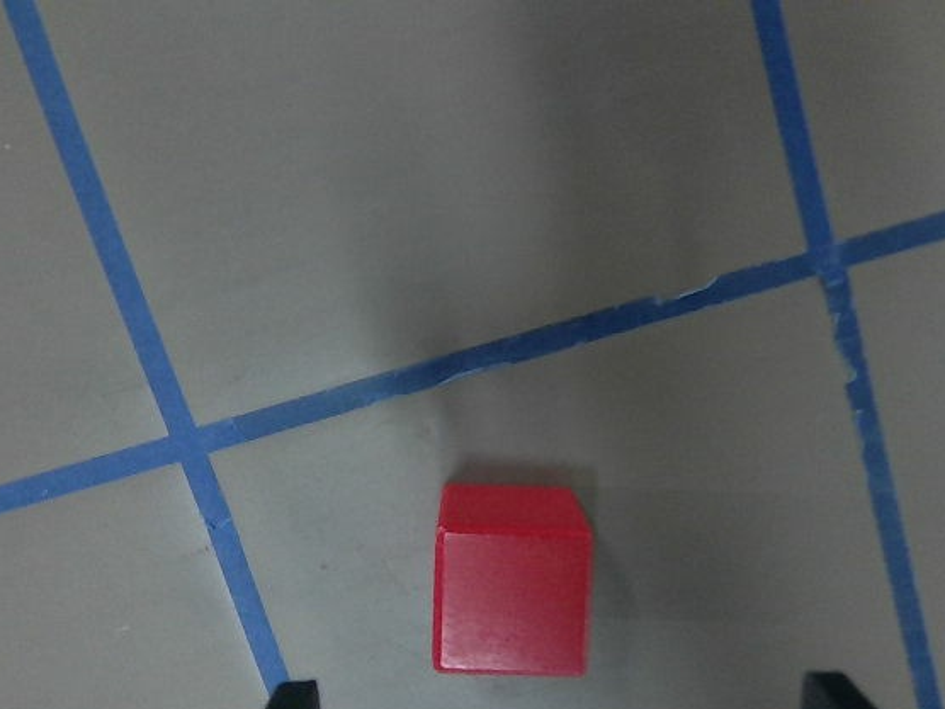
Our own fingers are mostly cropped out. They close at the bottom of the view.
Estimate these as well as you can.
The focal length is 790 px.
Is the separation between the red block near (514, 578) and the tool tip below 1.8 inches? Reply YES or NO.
NO
